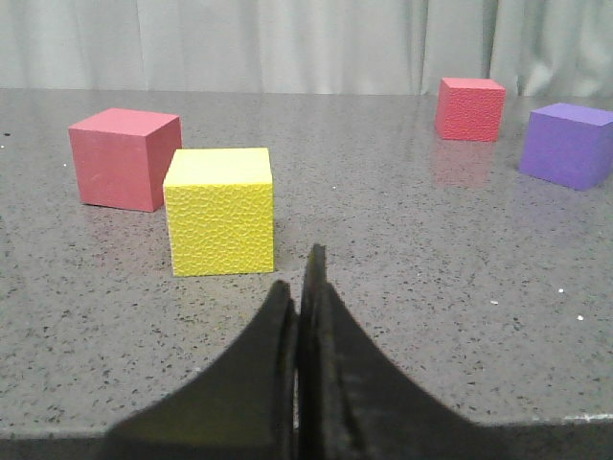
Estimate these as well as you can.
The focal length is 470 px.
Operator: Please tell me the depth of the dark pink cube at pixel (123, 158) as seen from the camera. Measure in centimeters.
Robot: 34.3 cm.
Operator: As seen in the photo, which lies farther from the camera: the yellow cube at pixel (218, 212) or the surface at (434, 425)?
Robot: The yellow cube at pixel (218, 212).
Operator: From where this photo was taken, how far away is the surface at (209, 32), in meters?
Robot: 0.726 m.
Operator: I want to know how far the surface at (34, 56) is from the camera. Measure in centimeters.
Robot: 73.5 cm.
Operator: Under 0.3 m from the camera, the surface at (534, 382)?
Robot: Yes.
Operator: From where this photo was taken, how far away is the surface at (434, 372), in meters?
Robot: 0.216 m.
